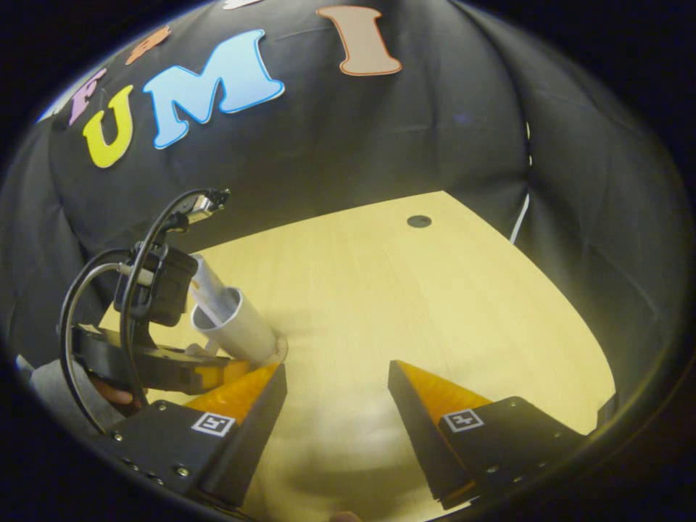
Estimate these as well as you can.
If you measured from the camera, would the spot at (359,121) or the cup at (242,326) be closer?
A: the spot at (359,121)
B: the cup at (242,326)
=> B
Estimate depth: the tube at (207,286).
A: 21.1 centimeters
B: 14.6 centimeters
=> A
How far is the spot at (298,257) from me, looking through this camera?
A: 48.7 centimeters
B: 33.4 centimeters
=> A
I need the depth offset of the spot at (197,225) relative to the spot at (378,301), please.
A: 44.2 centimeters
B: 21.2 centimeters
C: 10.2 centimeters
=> B
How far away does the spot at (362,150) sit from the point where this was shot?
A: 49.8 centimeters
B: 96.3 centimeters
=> A
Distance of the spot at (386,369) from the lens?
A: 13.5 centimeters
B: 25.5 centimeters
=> B
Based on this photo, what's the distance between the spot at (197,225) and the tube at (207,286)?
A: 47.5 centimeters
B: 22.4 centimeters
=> A
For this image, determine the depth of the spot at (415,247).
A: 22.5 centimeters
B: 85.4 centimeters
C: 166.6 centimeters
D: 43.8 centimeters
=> D
